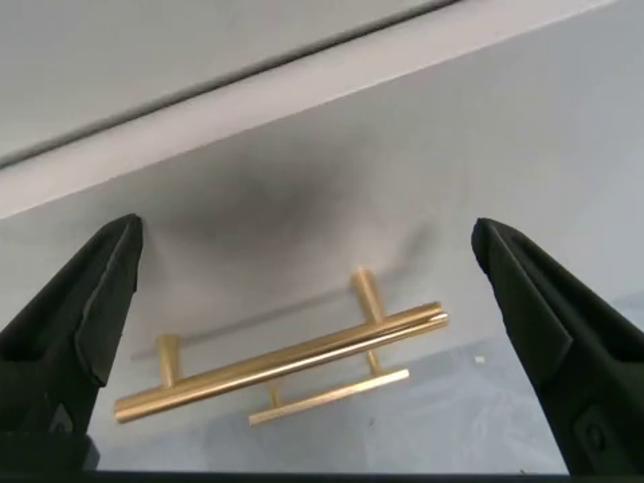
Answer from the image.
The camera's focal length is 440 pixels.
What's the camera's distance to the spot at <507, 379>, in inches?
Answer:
Maybe 24.2 in.
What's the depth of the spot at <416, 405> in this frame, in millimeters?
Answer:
Maybe 617 mm.
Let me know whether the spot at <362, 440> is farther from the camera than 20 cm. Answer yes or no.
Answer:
yes
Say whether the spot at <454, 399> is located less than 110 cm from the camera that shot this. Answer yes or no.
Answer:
yes
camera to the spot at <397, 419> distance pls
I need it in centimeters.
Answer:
It's roughly 61.4 cm from the lens.
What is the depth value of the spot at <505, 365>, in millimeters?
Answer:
Its depth is about 620 mm.
